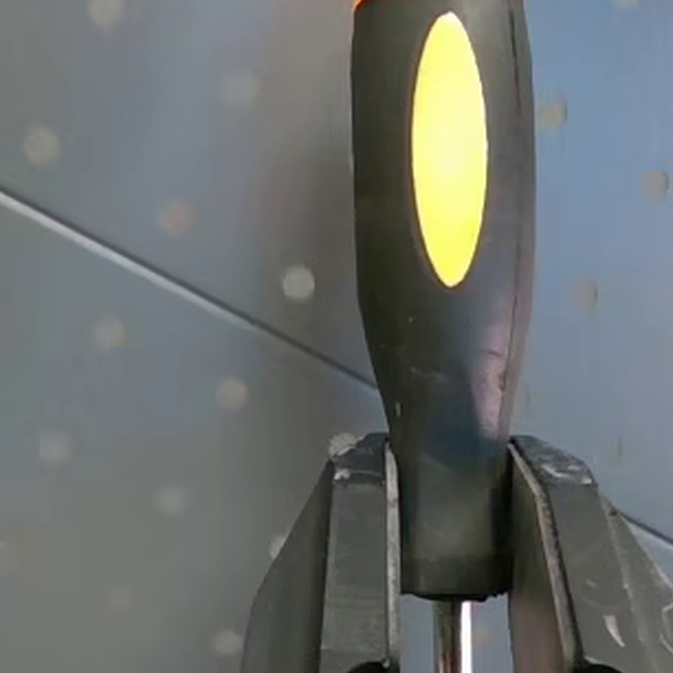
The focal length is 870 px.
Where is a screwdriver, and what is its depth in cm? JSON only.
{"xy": [440, 221], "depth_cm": 10.9}
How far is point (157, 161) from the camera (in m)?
0.150
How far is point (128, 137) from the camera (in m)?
0.148
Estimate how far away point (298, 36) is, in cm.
14.6
